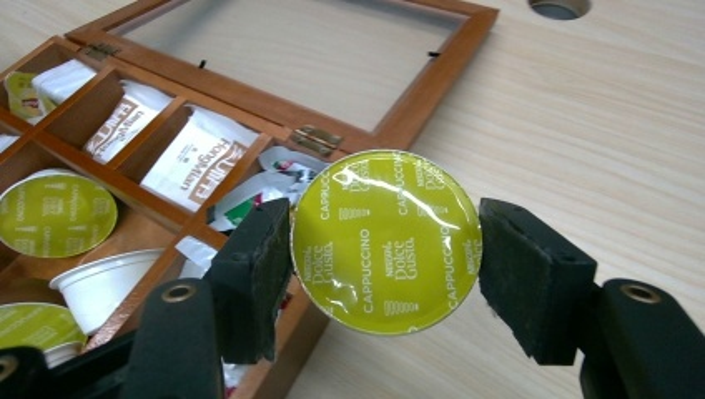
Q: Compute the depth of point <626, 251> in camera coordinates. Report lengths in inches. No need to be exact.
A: About 8 in from the camera.
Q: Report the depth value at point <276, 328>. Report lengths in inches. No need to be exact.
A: About 5 in.
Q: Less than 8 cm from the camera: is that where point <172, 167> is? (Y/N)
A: N
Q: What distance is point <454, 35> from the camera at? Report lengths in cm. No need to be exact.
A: That's 25 cm.
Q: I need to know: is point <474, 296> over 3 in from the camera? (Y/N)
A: Y
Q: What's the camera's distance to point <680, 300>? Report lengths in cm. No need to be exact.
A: Point <680, 300> sits about 18 cm away.
